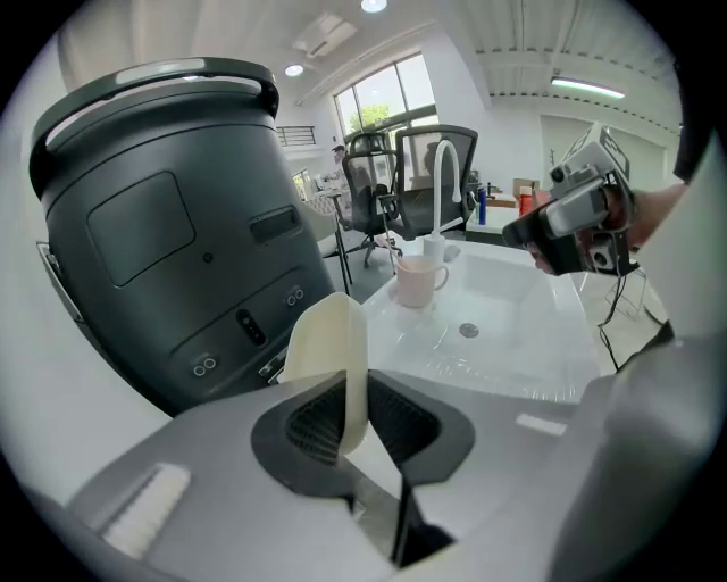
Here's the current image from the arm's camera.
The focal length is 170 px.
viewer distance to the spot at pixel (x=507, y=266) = 45.0 cm
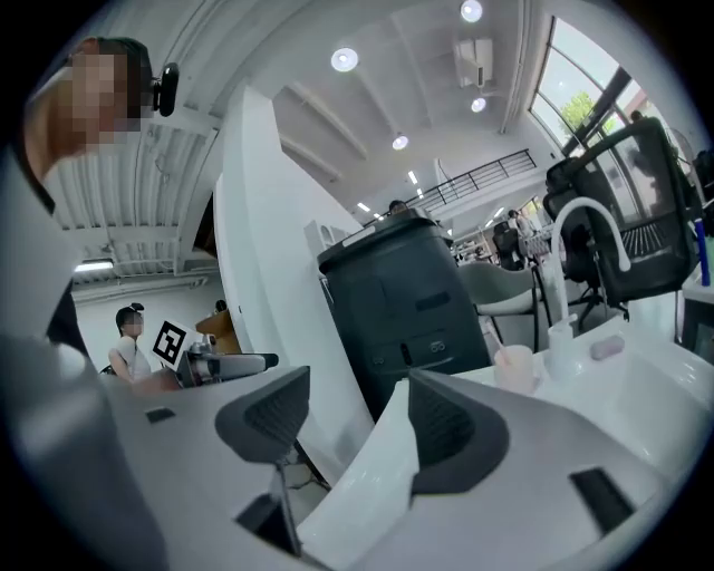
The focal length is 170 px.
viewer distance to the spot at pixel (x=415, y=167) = 495.4 cm
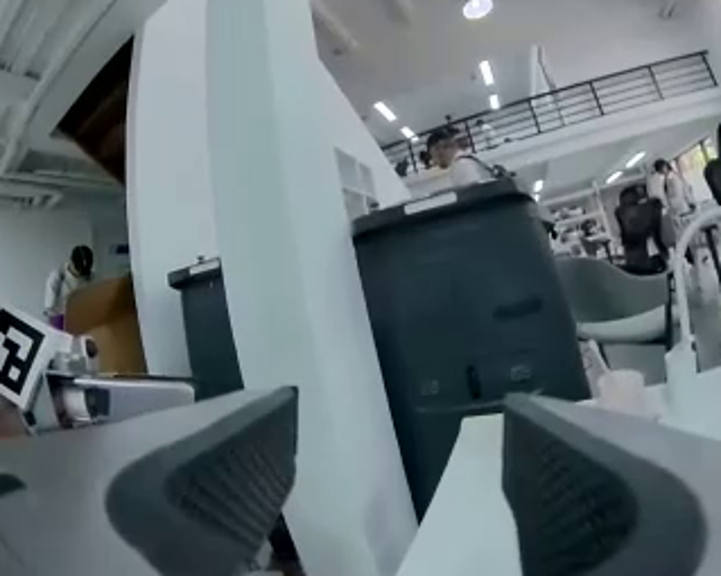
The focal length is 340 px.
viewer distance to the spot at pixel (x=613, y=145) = 449.6 cm
